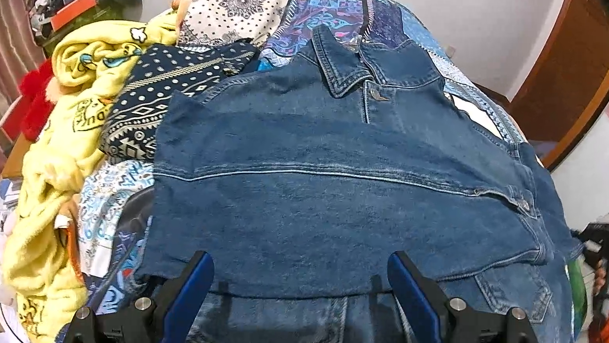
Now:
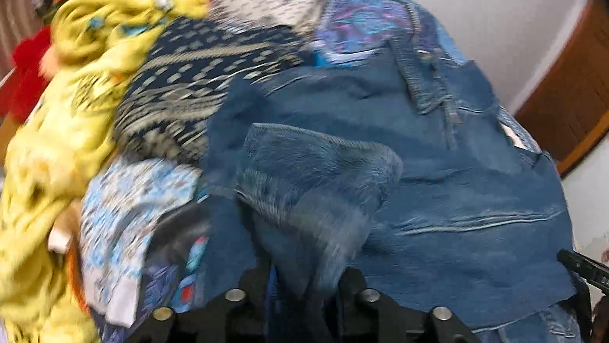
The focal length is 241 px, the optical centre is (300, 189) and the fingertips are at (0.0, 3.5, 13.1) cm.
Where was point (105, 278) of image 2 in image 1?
[93, 248]
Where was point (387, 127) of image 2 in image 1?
[300, 113]
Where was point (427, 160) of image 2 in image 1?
[325, 135]
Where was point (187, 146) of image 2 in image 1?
[149, 147]
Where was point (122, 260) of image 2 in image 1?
[103, 232]
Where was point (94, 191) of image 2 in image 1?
[88, 185]
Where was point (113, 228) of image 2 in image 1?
[99, 210]
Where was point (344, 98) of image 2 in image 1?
[267, 95]
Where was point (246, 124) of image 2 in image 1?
[183, 126]
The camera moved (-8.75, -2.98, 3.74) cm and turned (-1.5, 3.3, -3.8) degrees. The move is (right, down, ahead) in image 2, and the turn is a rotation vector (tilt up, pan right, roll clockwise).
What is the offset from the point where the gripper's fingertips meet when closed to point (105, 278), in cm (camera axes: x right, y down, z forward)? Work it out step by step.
Match in image 1: (93, 248)
Lens distortion: too large to triangulate
Depth by eye ≈ 14.4 cm
Right of the camera ≈ -16.7 cm
Down from the camera ≈ 7.6 cm
From the fingertips = (right, down, depth) − fingertips = (-16.7, 7.6, 14.4) − (0.0, 3.5, 13.1) = (-16.7, 4.1, 1.3) cm
Between the fingers? no
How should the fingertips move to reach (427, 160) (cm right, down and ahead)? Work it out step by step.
Match in image 1: (325, 135)
Lens distortion: too large to triangulate
Depth by eye ≈ 18.1 cm
Right of the camera ≈ 10.6 cm
Down from the camera ≈ -2.4 cm
From the fingertips = (right, down, depth) − fingertips = (10.6, -2.4, 18.1) − (0.0, 3.5, 13.1) = (10.6, -5.9, 5.0) cm
Between the fingers? no
